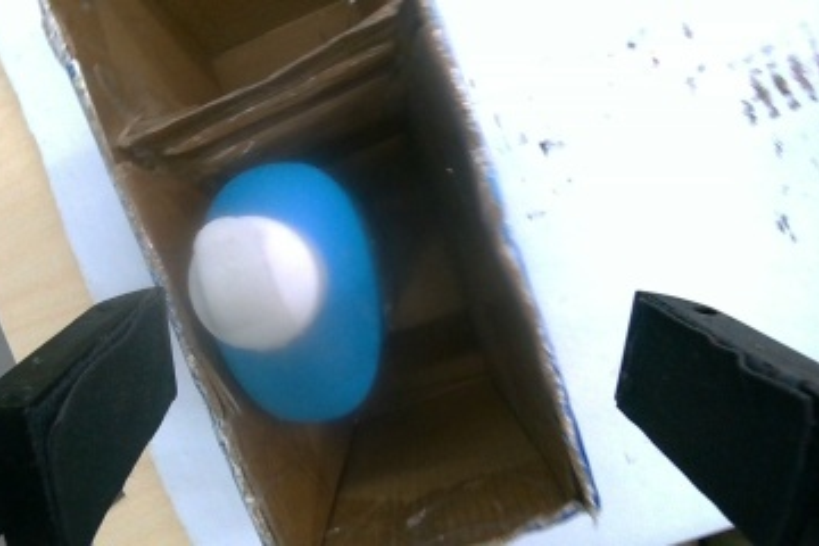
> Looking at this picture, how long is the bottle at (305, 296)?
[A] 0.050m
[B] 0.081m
B
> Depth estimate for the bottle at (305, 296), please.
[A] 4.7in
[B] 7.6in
A
